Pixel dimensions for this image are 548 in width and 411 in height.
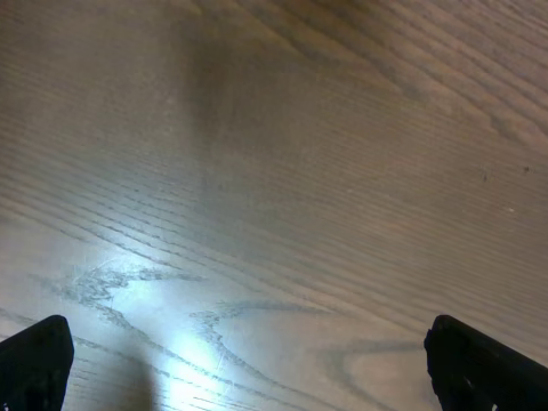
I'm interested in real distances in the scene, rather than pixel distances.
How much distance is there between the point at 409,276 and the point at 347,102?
0.153 m

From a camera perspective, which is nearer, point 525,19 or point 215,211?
point 215,211

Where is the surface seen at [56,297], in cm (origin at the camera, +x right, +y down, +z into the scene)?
(-16.3, 6.9, 26.4)

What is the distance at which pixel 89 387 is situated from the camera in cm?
27.9

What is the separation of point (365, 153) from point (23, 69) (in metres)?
0.253

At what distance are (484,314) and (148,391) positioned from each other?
0.294 meters

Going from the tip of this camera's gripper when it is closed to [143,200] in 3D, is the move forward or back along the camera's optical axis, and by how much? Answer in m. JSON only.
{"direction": "forward", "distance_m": 0.171}

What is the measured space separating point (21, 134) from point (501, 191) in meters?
0.376

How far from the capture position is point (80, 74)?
0.245 metres

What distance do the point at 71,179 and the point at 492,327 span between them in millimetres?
372

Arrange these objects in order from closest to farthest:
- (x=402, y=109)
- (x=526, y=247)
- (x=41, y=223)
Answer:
1. (x=41, y=223)
2. (x=402, y=109)
3. (x=526, y=247)

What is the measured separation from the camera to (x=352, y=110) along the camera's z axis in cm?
28.8

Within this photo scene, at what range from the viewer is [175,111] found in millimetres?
262

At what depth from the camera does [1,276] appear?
0.832 ft

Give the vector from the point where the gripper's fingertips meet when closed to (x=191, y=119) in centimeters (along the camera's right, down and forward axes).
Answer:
(-5.2, -9.6, 17.0)

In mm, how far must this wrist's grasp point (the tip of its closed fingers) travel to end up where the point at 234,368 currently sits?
229

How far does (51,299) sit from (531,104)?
16.09 inches

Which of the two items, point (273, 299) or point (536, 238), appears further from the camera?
point (536, 238)

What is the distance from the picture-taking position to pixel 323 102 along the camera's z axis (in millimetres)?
282

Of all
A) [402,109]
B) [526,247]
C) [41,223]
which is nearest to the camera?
[41,223]

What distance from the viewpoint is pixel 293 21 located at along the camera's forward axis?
0.269 meters

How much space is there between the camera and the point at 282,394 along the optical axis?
1.024ft

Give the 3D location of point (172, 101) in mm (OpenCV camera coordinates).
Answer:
(-73, -75, 260)

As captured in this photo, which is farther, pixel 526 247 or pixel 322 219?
pixel 526 247

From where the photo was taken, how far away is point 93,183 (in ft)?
0.844

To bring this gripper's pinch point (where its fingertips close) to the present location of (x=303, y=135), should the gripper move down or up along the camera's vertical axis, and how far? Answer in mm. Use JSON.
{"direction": "up", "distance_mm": 87}

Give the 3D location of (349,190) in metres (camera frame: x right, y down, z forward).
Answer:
(0.059, -0.012, 0.297)
